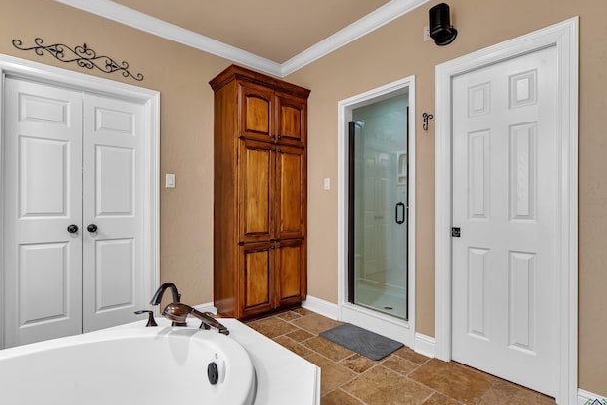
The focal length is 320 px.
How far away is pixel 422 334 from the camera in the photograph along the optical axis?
7.99 feet

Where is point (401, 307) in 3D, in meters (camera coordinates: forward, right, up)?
(3.28, 1.02, -1.09)

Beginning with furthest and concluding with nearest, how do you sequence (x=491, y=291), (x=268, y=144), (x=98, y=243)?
(x=268, y=144), (x=98, y=243), (x=491, y=291)

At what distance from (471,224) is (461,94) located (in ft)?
3.05

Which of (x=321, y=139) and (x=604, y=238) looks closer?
(x=604, y=238)

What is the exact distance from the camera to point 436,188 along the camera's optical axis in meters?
2.36

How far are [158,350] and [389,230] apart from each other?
3.03m

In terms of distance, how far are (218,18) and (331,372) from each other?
3.03 metres

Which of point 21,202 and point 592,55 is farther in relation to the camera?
point 21,202

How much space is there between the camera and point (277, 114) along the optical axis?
323cm

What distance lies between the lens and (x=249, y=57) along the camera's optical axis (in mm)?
3512

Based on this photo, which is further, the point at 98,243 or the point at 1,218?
the point at 98,243

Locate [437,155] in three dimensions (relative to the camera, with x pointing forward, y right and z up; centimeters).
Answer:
(235, 99, 35)

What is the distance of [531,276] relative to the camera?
1.95 metres

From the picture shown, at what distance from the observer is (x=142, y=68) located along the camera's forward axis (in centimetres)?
286

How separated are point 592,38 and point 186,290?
3.48 meters

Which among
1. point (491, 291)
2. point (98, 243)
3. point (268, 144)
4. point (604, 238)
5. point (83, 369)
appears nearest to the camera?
point (83, 369)

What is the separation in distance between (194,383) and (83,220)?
1.92 m

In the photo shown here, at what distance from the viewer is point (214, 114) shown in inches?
130

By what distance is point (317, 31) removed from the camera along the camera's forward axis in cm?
307

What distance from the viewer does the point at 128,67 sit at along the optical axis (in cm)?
278

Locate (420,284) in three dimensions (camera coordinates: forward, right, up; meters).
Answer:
(2.47, 0.91, -0.64)

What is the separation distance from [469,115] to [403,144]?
1.63m
